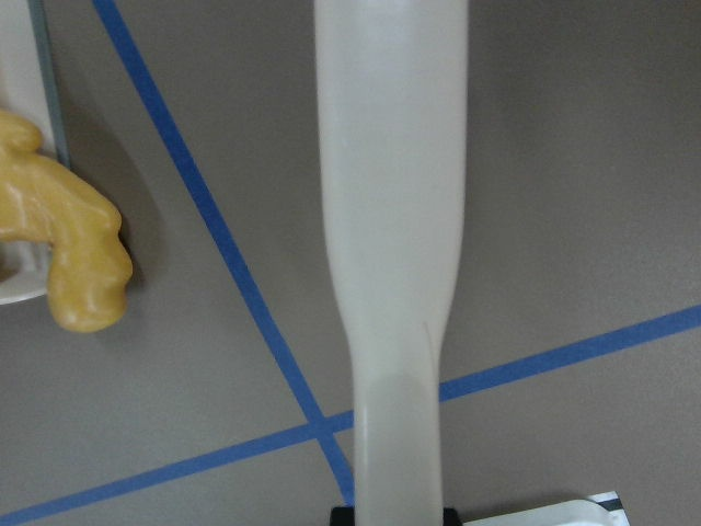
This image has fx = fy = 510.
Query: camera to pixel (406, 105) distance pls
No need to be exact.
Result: about 0.11 m
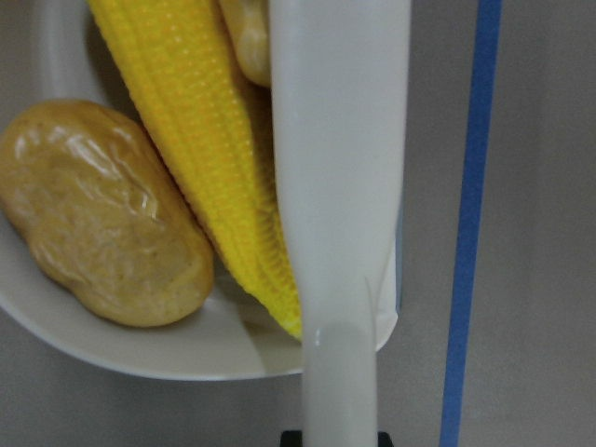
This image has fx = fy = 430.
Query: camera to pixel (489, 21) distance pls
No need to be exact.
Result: about 0.18 m
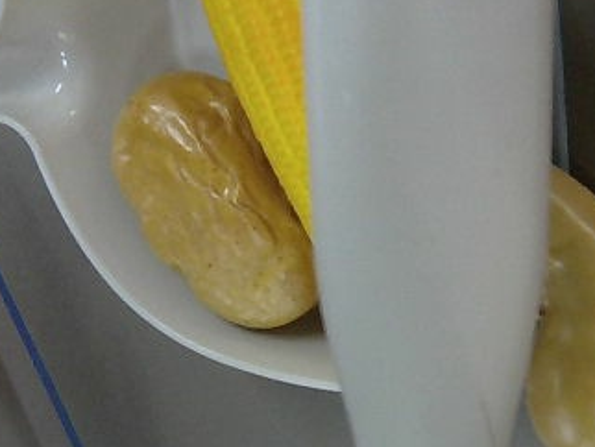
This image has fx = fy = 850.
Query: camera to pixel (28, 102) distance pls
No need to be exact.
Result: about 0.32 m
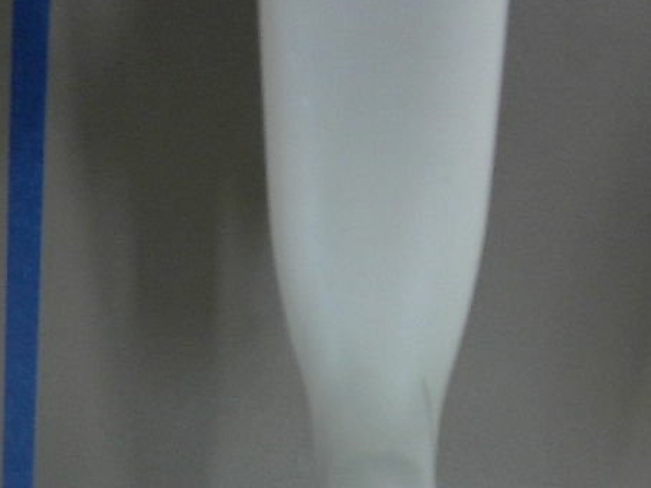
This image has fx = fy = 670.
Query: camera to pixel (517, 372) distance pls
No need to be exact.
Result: about 0.25 m
